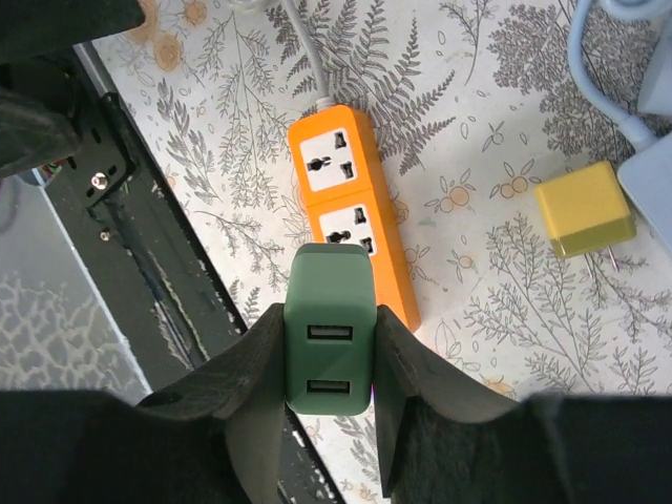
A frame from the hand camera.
[request] Please tell me whether the spot at (x=339, y=187) or the spot at (x=114, y=306) is farther from the camera.
[reply] The spot at (x=114, y=306)
[request] Depth-wise, the spot at (x=360, y=303) or the spot at (x=101, y=42): which comes first?
[reply] The spot at (x=360, y=303)
[request] Give an estimate of the distance between the spot at (x=114, y=306) and the spot at (x=339, y=187). No need to be exact.
[reply] About 263 millimeters
